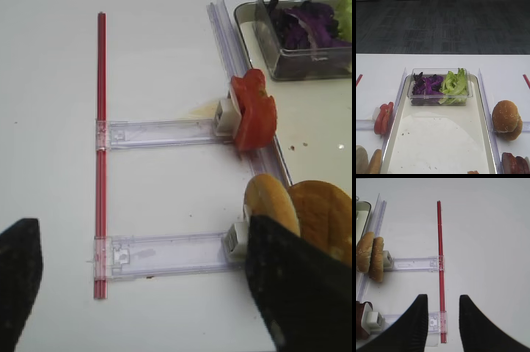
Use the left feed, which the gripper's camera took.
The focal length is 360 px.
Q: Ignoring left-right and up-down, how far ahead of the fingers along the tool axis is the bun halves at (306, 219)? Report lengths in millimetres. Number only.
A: 146
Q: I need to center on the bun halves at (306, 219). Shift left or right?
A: right
